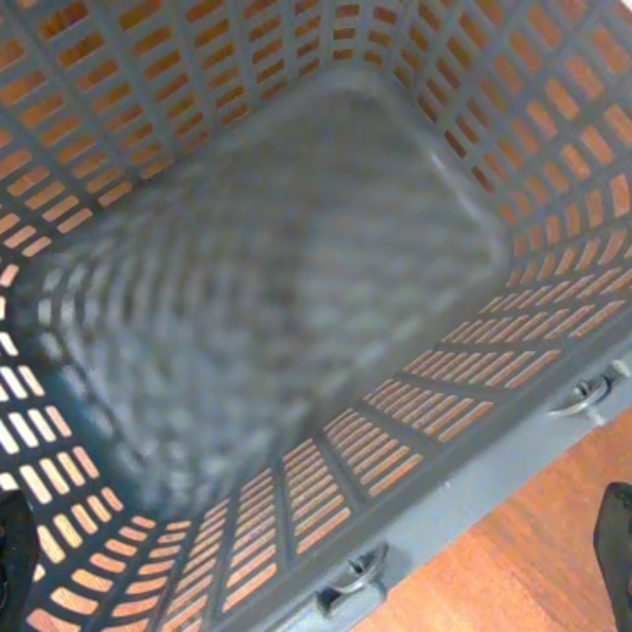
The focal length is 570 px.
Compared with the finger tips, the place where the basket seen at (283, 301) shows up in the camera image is higher.
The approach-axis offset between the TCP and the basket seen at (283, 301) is 340 millimeters.
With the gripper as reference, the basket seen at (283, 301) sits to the left.
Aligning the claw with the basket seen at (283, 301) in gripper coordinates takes 31 millimeters left and 114 millimeters down.
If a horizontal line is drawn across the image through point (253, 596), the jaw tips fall above it.
